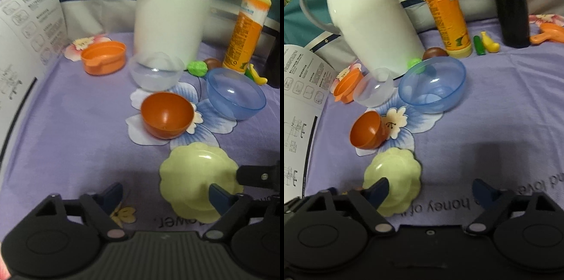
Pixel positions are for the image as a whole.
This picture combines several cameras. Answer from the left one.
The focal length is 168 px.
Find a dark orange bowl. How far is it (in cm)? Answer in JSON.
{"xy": [166, 115], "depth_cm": 22.1}
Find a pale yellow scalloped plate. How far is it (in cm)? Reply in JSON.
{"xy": [196, 178], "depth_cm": 18.5}
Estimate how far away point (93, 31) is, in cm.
36.2
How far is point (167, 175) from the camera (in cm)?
18.3
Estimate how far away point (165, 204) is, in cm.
16.8
